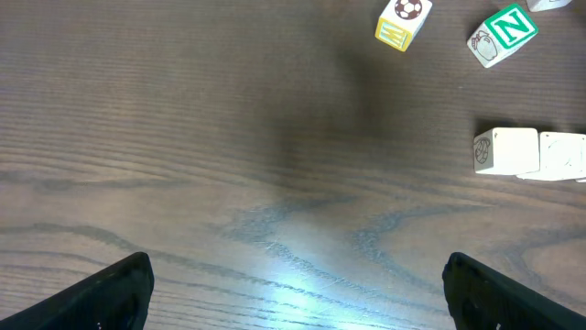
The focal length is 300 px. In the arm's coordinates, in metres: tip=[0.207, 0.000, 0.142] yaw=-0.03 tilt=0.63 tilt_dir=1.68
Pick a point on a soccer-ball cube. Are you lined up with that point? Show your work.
Soccer-ball cube: at (406, 13)
Where the gripper would land if it went straight down: (312, 237)
Gap right in the image ≈ 0.075 m
Gap up in the image ≈ 0.173 m
Image right, in the arm's axes = (cos(yaw), sin(yaw)) = (cos(-0.03), sin(-0.03)) = (1.000, -0.030)
Image up, in the arm's axes = (-sin(yaw), cos(yaw)) = (0.030, 1.000)
Move = gap right × image right + gap up × image up = 0.075 × (1.000, -0.030) + 0.173 × (0.030, 1.000) = (0.080, 0.171) m
Target = tip + move = (0.207, 0.000) + (0.080, 0.171) = (0.287, 0.171) m
Distance to move = √(0.080² + 0.171²) = 0.189 m
Lined up (within 0.02 m)? 0.189 ≥ 0.02, so no
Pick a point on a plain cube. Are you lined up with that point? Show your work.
Plain cube: at (505, 146)
Where the gripper would land if it went straight down: (312, 237)
Gap right in the image ≈ 0.138 m
Gap up in the image ≈ 0.066 m
Image right, in the arm's axes = (cos(yaw), sin(yaw)) = (cos(-0.03), sin(-0.03)) = (1.000, -0.030)
Image up, in the arm's axes = (-sin(yaw), cos(yaw)) = (0.030, 1.000)
Move = gap right × image right + gap up × image up = 0.138 × (1.000, -0.030) + 0.066 × (0.030, 1.000) = (0.140, 0.062) m
Target = tip + move = (0.207, 0.000) + (0.140, 0.062) = (0.347, 0.062) m
Distance to move = √(0.140² + 0.062²) = 0.153 m
Lined up (within 0.02 m)? 0.153 ≥ 0.02, so no
